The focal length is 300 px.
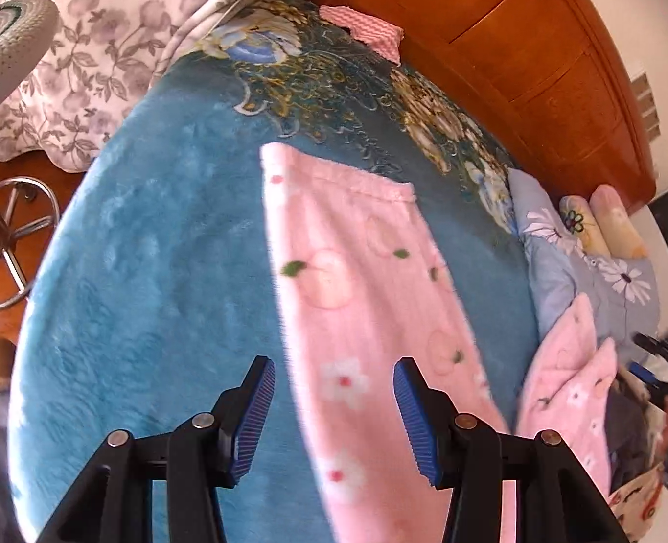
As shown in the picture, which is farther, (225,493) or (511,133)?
(511,133)

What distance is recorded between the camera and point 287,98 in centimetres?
25.9

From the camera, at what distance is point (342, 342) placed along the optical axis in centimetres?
17.6

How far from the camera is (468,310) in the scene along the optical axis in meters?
0.297

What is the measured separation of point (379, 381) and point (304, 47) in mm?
413

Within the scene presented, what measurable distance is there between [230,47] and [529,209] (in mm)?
568

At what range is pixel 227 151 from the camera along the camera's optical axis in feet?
0.641

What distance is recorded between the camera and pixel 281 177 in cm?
19.5

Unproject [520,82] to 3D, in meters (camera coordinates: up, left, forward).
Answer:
(0.516, -0.501, 0.575)

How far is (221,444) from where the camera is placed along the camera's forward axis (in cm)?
6.4

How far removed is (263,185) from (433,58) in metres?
0.664

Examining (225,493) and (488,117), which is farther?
(488,117)

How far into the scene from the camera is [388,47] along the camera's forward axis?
0.496 metres

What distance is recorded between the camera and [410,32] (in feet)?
1.713

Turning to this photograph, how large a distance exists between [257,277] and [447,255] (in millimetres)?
220

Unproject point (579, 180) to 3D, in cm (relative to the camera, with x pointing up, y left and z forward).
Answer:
(35.8, -92.7, 81.8)

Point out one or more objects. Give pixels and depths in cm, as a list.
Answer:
- pink floral pajama trousers (365,292): 19.9 cm
